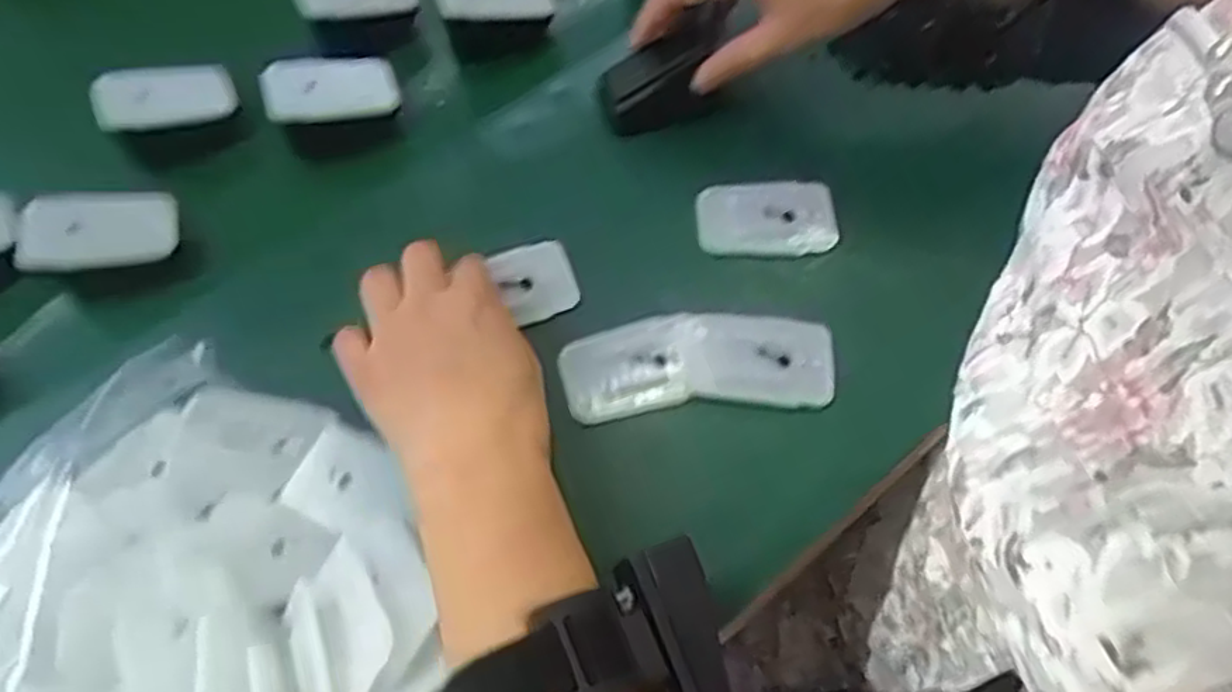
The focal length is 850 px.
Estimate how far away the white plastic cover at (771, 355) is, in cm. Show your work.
Edges: (690, 353), (834, 368)
Real size ≈ 6.9 cm
Apparent size = √((834 − 690)² + (368 − 353)²) = 145 px
Distance = focal length × real size ÷ apparent size = 850 × 6.9 ÷ 145 = 40.4 cm
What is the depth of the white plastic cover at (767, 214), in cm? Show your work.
Edges: (696, 219), (836, 219)
Real size ≈ 7.5 cm
Apparent size = 836 − 696 = 140 px
Distance = focal length × real size ÷ apparent size = 850 × 7.5 ÷ 140 = 45.5 cm
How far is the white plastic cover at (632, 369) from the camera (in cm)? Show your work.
Edges: (558, 363), (688, 330)
Real size ≈ 6.5 cm
Apparent size = √((688 − 558)² + (363 − 330)²) = 134 px
Distance = focal length × real size ÷ apparent size = 850 × 6.5 ÷ 134 = 41.2 cm
